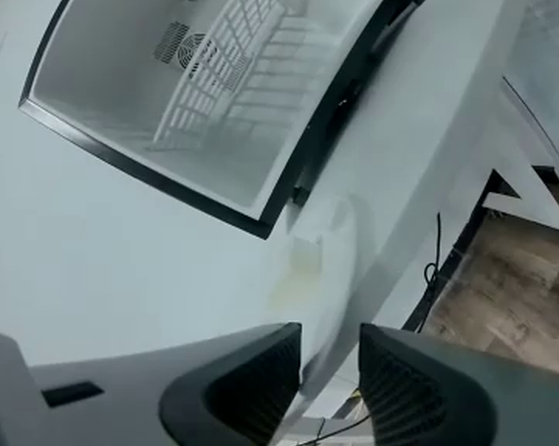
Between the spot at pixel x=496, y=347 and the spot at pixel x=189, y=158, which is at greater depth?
the spot at pixel x=496, y=347
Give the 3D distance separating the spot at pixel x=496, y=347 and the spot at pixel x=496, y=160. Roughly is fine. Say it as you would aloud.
twenty-three inches
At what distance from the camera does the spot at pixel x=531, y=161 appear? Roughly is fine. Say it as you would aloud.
eighteen inches
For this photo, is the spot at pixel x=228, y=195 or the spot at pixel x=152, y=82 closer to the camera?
the spot at pixel x=228, y=195
